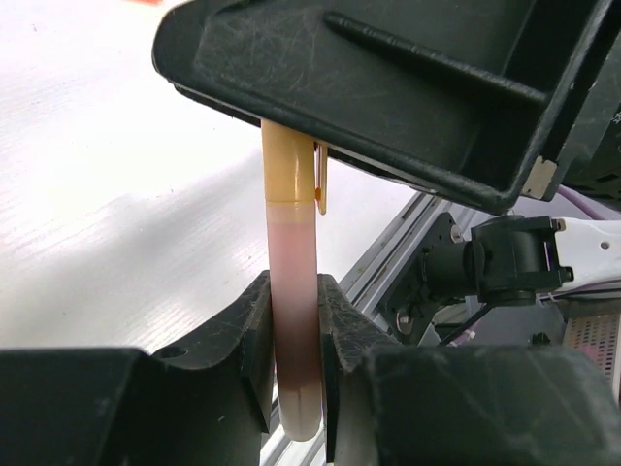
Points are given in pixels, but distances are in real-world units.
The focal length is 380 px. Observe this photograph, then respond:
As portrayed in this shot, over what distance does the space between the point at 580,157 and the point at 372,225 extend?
32.8 cm

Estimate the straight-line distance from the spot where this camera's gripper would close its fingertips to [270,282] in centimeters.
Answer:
2.7

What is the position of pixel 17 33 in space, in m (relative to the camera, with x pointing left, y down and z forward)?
(0.184, -0.128, 0.235)

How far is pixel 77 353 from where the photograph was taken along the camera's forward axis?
34mm

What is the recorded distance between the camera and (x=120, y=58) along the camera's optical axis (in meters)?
0.274

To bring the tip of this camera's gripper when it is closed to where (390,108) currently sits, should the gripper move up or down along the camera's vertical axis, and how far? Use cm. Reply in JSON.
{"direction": "up", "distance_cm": 4.6}

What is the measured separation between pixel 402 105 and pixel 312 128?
0.022 m

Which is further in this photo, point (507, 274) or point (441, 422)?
point (507, 274)

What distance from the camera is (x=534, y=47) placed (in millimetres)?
85

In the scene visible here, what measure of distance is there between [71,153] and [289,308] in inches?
8.35

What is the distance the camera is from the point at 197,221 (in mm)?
290

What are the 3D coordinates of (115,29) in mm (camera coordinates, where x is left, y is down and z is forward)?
(145, -153, 276)

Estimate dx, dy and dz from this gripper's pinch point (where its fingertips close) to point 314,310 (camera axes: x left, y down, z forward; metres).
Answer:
(-0.006, 0.003, -0.048)

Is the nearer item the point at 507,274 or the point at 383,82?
the point at 383,82

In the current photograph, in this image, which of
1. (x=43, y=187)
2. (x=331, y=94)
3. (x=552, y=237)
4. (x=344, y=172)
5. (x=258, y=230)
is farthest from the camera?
(x=344, y=172)

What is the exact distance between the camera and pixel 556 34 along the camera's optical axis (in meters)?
0.082

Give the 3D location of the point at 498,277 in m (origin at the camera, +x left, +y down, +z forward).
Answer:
(-0.176, 0.037, 0.358)

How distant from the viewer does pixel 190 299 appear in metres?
0.275

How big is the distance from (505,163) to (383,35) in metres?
0.038

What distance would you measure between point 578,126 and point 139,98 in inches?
10.96

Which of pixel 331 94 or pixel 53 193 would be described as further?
pixel 53 193

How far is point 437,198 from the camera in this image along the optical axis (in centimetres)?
52.8

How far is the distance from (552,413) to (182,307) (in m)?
0.267

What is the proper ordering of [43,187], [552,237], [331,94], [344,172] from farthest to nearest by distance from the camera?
[344,172] → [552,237] → [43,187] → [331,94]

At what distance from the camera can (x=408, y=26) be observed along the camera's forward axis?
0.272ft

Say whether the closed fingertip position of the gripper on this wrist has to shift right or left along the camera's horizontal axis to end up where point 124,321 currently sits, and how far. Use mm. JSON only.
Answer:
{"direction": "left", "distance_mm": 116}

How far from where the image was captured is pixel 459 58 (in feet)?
0.285
